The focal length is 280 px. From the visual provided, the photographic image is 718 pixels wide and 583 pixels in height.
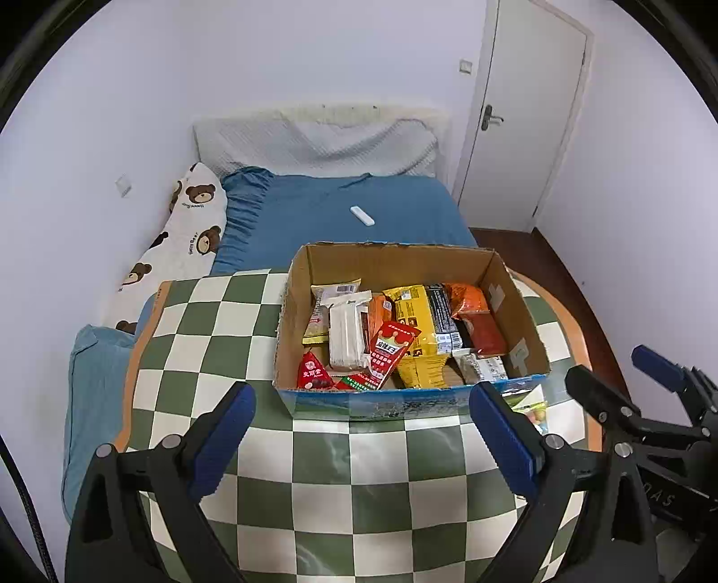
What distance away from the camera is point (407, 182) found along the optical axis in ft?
4.985

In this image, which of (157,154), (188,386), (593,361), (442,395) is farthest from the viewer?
(593,361)

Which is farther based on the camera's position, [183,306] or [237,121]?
[237,121]

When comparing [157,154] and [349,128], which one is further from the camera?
[349,128]

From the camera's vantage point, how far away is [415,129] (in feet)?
4.504

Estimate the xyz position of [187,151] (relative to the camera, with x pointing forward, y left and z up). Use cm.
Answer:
(119.2, 102.3, 90.5)

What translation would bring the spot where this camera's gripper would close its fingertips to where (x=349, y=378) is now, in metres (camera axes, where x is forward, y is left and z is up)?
(0.251, 0.017, -0.068)

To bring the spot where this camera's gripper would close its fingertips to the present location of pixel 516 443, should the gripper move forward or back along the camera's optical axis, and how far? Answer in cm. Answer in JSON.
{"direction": "back", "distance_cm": 6.1}

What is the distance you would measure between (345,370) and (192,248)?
1026 mm

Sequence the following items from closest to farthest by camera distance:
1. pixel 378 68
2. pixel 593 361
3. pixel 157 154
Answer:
pixel 157 154, pixel 378 68, pixel 593 361

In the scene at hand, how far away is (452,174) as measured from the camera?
1.717 meters

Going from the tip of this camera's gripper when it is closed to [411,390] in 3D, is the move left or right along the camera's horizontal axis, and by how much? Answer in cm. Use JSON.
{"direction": "right", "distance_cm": 5.2}

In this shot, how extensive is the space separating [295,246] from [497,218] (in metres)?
1.804

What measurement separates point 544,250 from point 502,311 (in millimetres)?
2215

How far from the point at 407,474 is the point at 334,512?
11.2cm

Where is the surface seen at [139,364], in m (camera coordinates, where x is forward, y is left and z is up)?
(0.384, 0.415, -0.110)

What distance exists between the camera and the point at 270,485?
0.301 m

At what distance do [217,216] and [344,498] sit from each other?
4.221 ft

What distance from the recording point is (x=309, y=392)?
0.276 metres

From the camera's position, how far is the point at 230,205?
50.24 inches

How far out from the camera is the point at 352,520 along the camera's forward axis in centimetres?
28.4

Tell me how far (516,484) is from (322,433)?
32.8cm

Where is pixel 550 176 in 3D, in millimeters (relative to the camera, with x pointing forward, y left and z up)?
(1713, -1573, 1080)

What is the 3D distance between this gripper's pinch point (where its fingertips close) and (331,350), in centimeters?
24.7

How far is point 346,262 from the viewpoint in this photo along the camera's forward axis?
1.514ft

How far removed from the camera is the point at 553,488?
47mm
